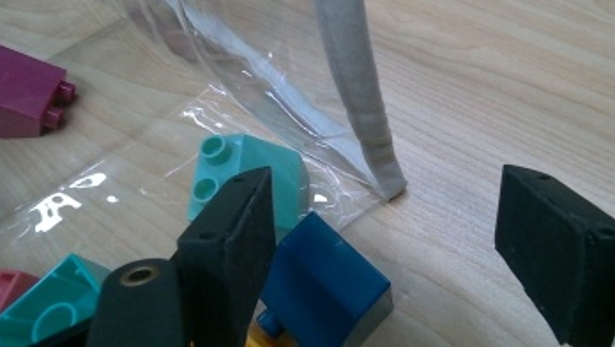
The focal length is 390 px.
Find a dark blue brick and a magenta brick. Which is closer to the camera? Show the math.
Dark blue brick: pixel (327, 293), depth: about 10.1 cm
Magenta brick: pixel (18, 92), depth: about 17.4 cm
Compare the depths: 10.1 < 17.4
Answer: dark blue brick
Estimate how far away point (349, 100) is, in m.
0.10
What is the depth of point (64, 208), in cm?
16.2
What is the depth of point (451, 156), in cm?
15.3
